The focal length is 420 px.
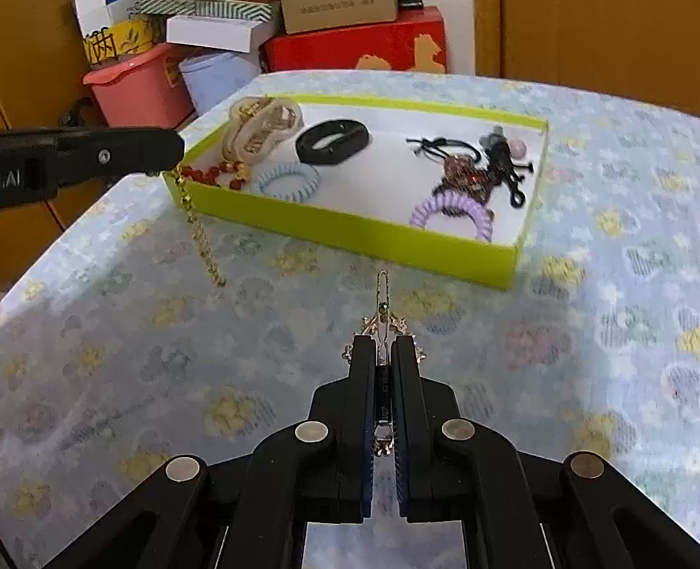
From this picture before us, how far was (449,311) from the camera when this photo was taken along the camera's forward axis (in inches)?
8.53

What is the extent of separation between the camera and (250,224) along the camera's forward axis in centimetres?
29.2

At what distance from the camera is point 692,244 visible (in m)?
0.208

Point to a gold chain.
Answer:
[202, 241]

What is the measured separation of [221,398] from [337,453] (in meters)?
0.142

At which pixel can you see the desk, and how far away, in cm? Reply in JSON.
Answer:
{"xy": [651, 331], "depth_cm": 17.9}

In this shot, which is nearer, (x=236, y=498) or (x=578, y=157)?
(x=236, y=498)

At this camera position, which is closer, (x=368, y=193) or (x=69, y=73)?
(x=368, y=193)

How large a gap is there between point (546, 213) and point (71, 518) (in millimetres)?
344

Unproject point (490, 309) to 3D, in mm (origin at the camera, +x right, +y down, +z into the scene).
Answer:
(75, 14, 213)

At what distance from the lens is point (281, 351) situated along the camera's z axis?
8.52 inches

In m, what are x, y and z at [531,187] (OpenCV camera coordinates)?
(0.130, -0.068, 0.271)

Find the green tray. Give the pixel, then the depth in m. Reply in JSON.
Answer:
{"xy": [381, 234], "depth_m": 0.233}

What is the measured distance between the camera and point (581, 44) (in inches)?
31.22

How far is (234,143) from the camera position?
1.084ft

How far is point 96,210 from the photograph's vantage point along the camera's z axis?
0.357 m

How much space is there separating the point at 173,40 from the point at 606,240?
2.887 ft

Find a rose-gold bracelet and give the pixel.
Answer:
(381, 322)

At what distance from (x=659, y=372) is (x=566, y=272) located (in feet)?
0.268

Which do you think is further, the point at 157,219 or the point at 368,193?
the point at 157,219

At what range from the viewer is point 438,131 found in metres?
0.327
